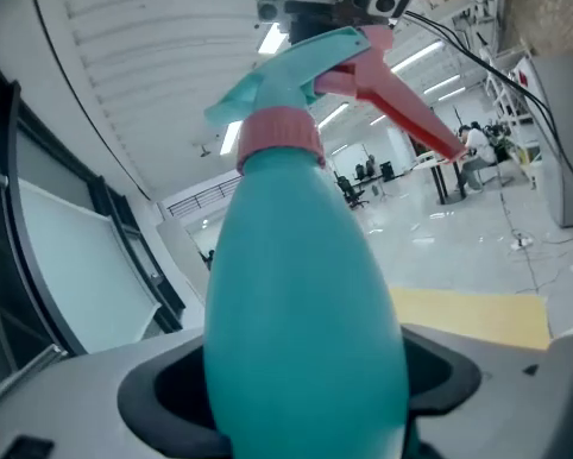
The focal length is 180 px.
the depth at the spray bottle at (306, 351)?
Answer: 0.06 meters
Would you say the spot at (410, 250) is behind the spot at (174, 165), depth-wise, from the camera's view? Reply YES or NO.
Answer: NO
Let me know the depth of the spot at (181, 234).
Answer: 2.96 meters
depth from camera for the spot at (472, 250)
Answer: 1.26 meters
